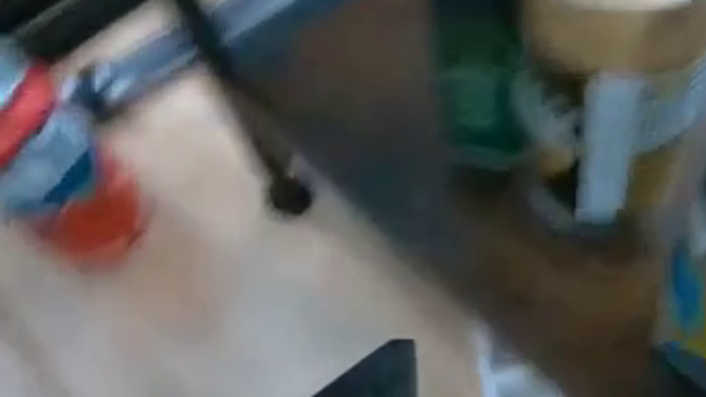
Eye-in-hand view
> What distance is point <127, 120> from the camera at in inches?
19.5 inches
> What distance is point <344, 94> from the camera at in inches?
12.4 inches
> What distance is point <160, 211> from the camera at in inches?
17.6 inches
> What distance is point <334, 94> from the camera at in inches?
12.4 inches
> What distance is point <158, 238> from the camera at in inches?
17.1 inches
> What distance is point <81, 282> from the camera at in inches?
16.9 inches
